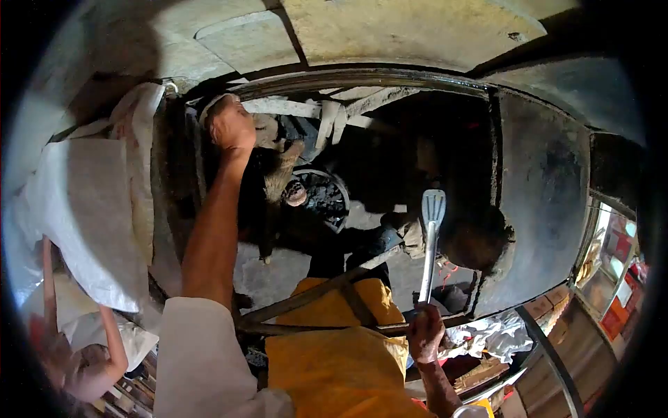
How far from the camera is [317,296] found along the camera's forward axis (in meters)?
0.64

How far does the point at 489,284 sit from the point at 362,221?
0.80 metres

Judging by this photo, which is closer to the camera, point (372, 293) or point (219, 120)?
point (219, 120)

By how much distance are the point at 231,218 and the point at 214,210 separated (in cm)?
3.0

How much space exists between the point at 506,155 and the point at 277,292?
135.9 centimetres

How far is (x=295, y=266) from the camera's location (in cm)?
118.0

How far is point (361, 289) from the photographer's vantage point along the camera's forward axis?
64.9 cm

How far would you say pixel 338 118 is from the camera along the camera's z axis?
552 millimetres

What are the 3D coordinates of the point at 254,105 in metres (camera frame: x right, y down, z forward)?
(-0.176, -0.253, 0.440)

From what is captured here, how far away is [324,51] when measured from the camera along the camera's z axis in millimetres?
279

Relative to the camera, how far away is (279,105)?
0.46 meters

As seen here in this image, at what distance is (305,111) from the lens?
0.51 meters

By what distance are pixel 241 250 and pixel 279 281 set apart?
0.977ft

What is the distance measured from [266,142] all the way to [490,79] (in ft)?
2.12

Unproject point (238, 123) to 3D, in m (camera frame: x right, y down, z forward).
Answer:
(-0.155, -0.153, 0.321)

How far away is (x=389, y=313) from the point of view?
22.57 inches

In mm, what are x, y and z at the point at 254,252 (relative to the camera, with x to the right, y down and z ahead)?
(-441, 236, 1206)

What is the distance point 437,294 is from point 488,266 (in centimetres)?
97.7

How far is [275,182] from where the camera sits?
32.52 inches
